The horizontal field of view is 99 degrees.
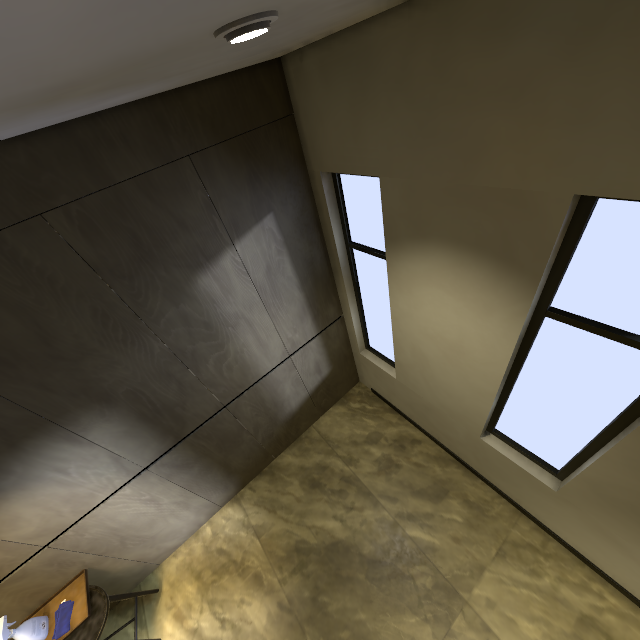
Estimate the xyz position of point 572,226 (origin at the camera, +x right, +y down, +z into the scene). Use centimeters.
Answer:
(73.3, -27.1, 78.1)

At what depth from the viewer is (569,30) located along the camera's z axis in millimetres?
546

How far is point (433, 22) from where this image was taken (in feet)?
2.298

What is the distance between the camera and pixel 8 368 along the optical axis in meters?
1.030

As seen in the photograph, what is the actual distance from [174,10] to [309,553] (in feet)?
8.406

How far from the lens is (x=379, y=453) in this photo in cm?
227.4

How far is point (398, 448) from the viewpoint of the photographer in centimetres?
226.7

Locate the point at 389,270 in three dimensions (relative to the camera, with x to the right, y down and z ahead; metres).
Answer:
(0.365, -0.260, 1.415)

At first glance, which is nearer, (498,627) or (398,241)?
(398,241)

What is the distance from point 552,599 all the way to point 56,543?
2.766 m

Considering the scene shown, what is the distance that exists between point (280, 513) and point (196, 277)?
1.944m

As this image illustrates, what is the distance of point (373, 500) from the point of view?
6.721 ft

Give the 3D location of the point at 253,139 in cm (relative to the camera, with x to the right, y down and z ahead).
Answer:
(-30.1, -81.8, 122.0)

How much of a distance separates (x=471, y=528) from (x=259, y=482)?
5.352 ft

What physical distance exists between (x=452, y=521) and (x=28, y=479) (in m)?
2.428

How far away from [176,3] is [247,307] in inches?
54.96

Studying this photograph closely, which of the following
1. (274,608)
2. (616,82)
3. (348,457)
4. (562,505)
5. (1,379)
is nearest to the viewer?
(616,82)

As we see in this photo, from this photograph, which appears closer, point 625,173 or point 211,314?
point 625,173

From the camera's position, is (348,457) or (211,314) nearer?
(211,314)

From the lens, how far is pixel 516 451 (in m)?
1.590

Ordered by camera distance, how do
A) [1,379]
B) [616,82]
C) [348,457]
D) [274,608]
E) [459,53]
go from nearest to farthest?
[616,82] → [459,53] → [1,379] → [274,608] → [348,457]

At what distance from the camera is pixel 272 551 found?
1.973 meters

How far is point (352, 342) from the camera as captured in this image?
7.770ft
